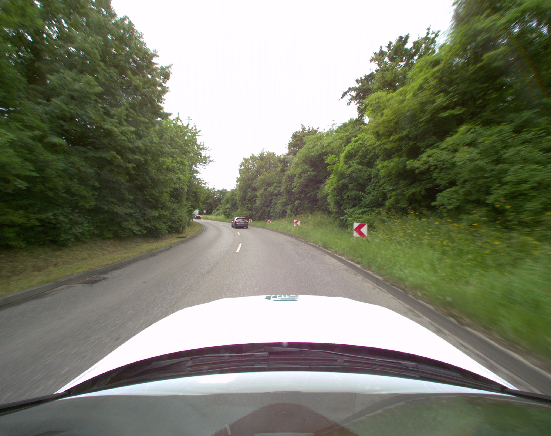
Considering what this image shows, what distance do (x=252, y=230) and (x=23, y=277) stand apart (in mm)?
18350

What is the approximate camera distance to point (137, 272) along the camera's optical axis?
597 centimetres

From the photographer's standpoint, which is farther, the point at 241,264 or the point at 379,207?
the point at 379,207

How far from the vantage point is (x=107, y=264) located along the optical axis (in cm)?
651

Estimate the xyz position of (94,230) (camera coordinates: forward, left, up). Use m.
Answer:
(8.67, 7.76, -0.55)

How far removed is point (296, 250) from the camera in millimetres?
9476

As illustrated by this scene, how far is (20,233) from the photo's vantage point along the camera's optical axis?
5.82 m

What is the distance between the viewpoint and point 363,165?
13.0m

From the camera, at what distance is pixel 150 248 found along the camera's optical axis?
924 cm

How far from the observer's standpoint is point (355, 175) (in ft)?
39.1

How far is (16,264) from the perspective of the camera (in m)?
5.50

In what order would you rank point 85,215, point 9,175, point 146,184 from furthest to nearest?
point 146,184, point 85,215, point 9,175

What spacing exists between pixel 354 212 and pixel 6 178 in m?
12.8

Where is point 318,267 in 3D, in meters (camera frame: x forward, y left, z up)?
(6.31, -1.20, -1.52)

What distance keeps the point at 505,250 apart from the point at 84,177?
12130 millimetres

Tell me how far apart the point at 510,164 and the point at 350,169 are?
7.58 metres

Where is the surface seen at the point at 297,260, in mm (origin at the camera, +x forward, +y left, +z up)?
(7291, -655, -1534)

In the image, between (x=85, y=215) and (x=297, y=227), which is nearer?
(x=85, y=215)

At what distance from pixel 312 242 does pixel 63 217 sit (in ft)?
32.6

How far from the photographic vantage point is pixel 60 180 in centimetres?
637

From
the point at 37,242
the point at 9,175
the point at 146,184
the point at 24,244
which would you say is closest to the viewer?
the point at 9,175

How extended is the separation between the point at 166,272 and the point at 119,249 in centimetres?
474

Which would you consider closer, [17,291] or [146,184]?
[17,291]
